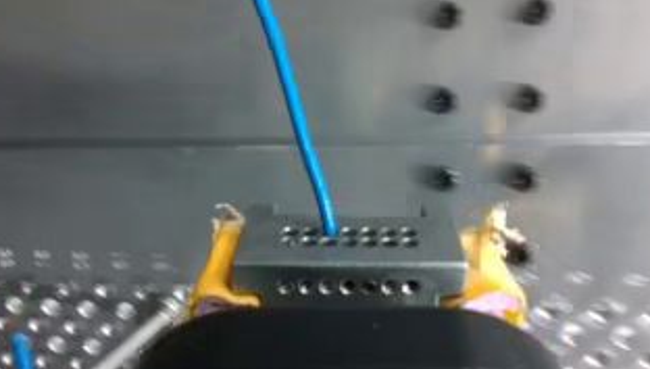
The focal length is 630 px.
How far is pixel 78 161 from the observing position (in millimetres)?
284

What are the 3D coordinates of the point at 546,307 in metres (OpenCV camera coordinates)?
(0.088, 0.049, 0.245)

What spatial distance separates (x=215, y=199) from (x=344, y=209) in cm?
5.7

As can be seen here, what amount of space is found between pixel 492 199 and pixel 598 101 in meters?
0.05

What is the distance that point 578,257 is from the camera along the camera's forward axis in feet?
0.78

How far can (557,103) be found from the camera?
0.743ft

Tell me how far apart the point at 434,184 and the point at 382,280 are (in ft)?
0.45

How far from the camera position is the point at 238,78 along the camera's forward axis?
0.26 meters

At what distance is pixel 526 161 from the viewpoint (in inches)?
9.22

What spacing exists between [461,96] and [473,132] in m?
0.01

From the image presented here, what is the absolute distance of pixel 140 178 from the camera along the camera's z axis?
27.8cm

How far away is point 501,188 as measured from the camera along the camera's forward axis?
0.784ft

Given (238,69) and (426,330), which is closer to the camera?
(426,330)

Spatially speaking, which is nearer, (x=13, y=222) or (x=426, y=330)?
(x=426, y=330)

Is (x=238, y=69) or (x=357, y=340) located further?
(x=238, y=69)

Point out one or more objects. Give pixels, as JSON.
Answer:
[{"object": "dark grey perforated connector block", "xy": [344, 249]}, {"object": "thin blue cable", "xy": [286, 86]}]

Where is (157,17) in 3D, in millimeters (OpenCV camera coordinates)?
(-67, -66, 259)

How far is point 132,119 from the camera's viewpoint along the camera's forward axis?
27.2 centimetres
